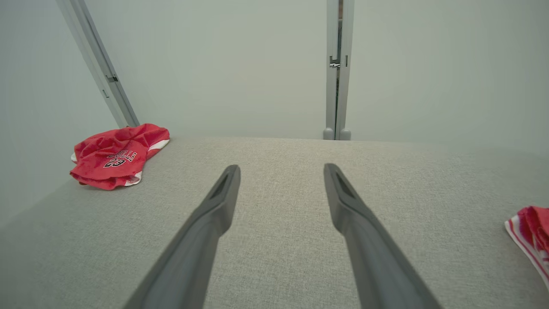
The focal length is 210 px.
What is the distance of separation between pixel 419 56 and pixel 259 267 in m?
0.735

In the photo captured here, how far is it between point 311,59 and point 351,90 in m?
0.179

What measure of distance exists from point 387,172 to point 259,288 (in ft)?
0.918

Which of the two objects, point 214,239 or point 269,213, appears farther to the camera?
point 269,213

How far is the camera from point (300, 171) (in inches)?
15.57

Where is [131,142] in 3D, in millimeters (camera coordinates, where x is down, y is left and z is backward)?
(-28, 351, -516)

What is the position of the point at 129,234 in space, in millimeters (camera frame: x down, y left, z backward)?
(124, 222, -321)

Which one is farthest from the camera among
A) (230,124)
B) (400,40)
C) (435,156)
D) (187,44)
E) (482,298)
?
(230,124)

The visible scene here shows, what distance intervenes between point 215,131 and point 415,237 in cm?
89.7

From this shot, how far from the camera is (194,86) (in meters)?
0.910

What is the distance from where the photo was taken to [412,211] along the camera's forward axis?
0.292 metres

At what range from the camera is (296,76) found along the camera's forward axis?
2.531 feet

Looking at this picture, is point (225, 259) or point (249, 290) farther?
point (225, 259)

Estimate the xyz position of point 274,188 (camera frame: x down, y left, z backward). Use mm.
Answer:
(59, -1, -362)

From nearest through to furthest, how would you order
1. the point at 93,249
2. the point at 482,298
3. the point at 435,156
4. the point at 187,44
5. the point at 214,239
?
the point at 214,239
the point at 482,298
the point at 93,249
the point at 435,156
the point at 187,44

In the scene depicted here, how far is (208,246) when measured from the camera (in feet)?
0.233

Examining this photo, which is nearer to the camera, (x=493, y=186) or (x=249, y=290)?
(x=249, y=290)

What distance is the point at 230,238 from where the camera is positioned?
0.289 metres

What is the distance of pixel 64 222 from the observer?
0.363 metres

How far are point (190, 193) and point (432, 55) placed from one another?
29.99 inches

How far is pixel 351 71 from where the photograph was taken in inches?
28.13

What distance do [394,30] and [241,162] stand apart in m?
0.602

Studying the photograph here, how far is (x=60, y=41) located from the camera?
2.443 ft
